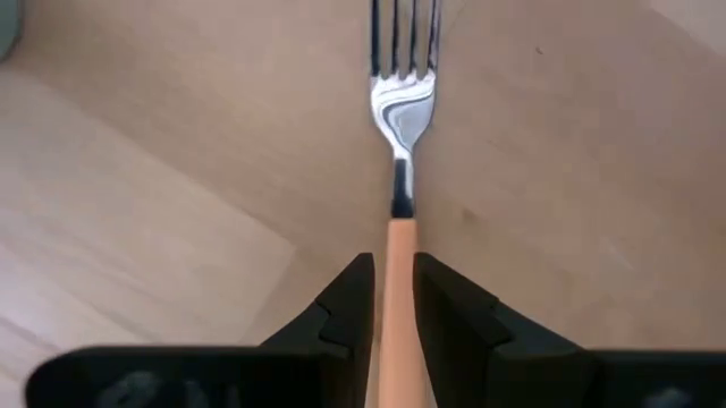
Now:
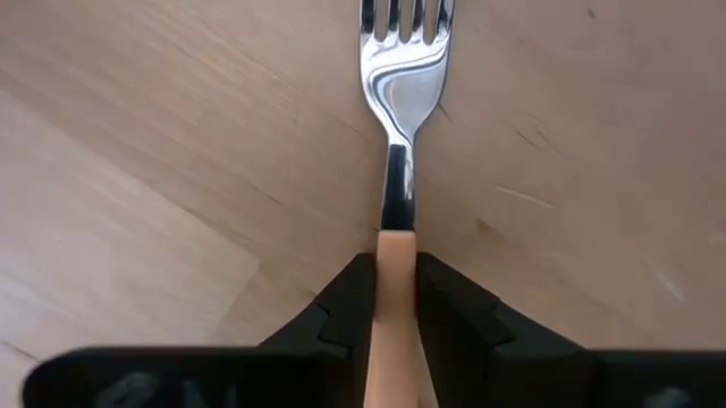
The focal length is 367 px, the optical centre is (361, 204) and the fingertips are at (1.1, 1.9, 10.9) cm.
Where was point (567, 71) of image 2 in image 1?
[527, 98]
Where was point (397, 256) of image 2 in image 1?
[404, 241]
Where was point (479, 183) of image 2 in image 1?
[464, 180]
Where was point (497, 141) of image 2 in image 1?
[476, 149]
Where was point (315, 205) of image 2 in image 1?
[338, 202]
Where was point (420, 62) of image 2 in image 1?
[416, 97]
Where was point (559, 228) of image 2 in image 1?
[529, 215]
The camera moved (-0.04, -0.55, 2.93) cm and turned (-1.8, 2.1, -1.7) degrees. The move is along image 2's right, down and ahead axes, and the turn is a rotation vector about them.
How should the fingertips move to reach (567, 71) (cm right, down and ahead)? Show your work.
In image 1: (527, 98)
Lens distortion: small
With the camera's turn undone = (527, 98) rotated by (1.8, -2.1, 1.7) degrees = (516, 92)
Parallax in x = 516 - 567 = -51 px
Pixels from centre = 516 - 361 = 155 px
Depth = (focal length * move right - pixels from centre * move ahead) / parallax = (367 * (-0.04) - 155 * 2.93) / (-51) = (-14.68 - 454.15) / (-51) = -468.83 / (-51) = 9.2 cm
Right of the camera = (x - centre x) * depth / focal length = (567 - 361) * 9.2 / 367 = 5.2 cm
Down from the camera = (y - centre y) * depth / focal length = (71 - 204) * 9.2 / 367 = -3.3 cm
Offset = (right, down, depth) - fingertips = (5.2, -3.3, 9.2) - (1.1, 1.9, 10.9) = (4.1, -5.2, -1.7) cm
Would the fingertips close on that exact spot? no
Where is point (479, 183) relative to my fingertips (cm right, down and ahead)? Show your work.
In image 1: (464, 180)
Lens distortion: small
With the camera's turn undone = (464, 180) rotated by (1.8, -2.1, 1.7) degrees = (451, 172)
Parallax in x = 451 - 479 = -28 px
Pixels from centre = 451 - 361 = 90 px
Depth = (focal length * move right - pixels from centre * move ahead) / parallax = (367 * (-0.04) - 90 * 2.93) / (-28) = (-14.68 - 263.7) / (-28) = -278.38 / (-28) = 9.9 cm
Right of the camera = (x - centre x) * depth / focal length = (479 - 361) * 9.9 / 367 = 3.2 cm
Down from the camera = (y - centre y) * depth / focal length = (183 - 204) * 9.9 / 367 = -0.6 cm
Offset = (right, down, depth) - fingertips = (3.2, -0.6, 9.9) - (1.1, 1.9, 10.9) = (2.1, -2.5, -1.0) cm
Would the fingertips close on that exact spot? no
